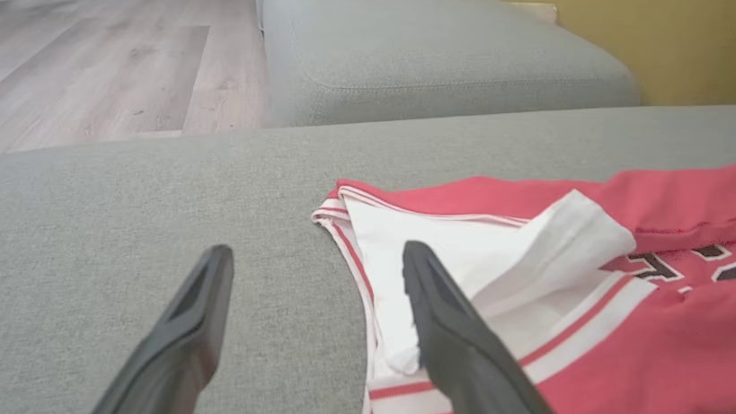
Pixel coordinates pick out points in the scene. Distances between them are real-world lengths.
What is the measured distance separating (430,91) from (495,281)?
1.584 feet

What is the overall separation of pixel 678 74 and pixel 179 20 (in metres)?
2.293

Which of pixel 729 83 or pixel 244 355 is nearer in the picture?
pixel 244 355

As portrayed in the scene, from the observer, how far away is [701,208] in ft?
0.934

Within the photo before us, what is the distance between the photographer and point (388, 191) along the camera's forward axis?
0.314 metres

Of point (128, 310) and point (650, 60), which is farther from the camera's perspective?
point (650, 60)

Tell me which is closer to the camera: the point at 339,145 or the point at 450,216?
the point at 450,216

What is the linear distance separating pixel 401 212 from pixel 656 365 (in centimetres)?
14.1

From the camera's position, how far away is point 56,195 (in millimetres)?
304

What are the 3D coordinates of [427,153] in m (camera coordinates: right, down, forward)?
(0.048, -0.045, 0.375)

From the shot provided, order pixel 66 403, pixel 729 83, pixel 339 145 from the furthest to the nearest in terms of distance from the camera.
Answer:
pixel 729 83, pixel 339 145, pixel 66 403

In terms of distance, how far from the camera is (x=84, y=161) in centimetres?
35.3

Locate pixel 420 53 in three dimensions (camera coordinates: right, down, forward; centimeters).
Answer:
(7.7, -23.4, 68.5)

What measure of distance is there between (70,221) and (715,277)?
395 mm

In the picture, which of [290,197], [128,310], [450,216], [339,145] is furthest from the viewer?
[339,145]

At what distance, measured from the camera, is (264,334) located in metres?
0.210

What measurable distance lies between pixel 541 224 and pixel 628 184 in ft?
0.413

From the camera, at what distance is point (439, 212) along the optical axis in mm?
272

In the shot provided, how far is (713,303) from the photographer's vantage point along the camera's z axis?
218mm

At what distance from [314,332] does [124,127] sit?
124.5cm

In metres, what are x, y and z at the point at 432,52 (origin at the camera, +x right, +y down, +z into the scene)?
(0.097, -0.237, 0.693)

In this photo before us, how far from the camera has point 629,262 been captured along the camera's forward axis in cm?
26.2

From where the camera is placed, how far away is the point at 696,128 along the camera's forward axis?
0.448m
